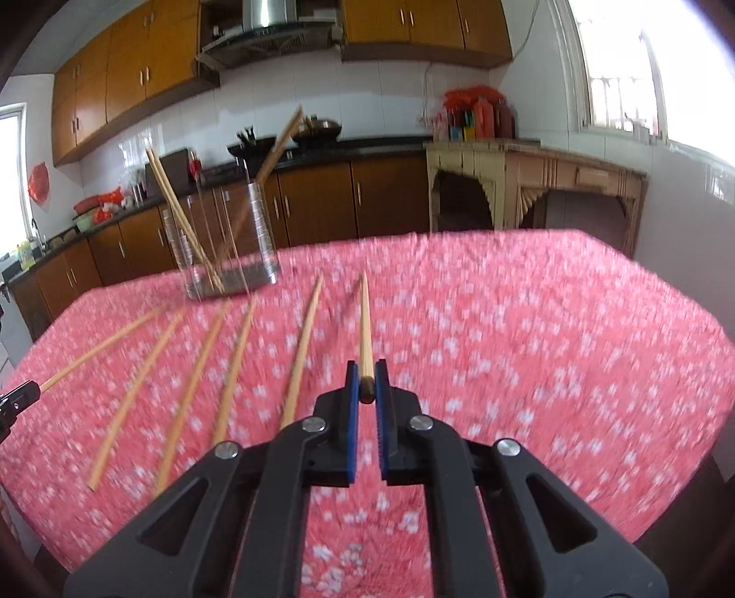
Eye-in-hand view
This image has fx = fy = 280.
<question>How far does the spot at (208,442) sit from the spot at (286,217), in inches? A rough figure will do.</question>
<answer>Approx. 54 inches</answer>
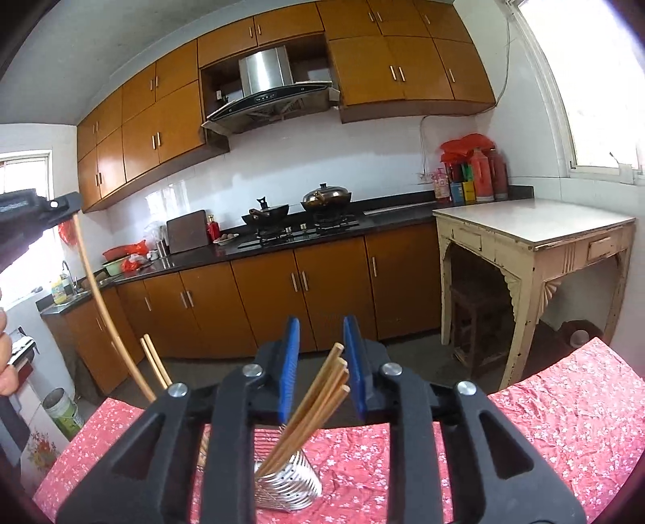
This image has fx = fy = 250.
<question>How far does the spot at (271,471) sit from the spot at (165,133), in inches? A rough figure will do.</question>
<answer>Approx. 74 inches</answer>
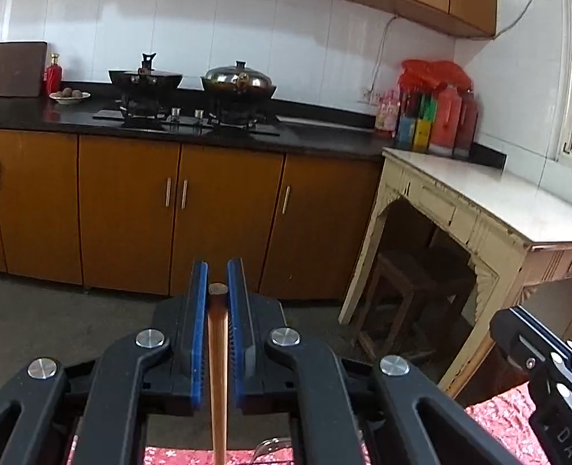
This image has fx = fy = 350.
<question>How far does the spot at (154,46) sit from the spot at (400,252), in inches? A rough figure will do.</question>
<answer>Approx. 56 inches</answer>
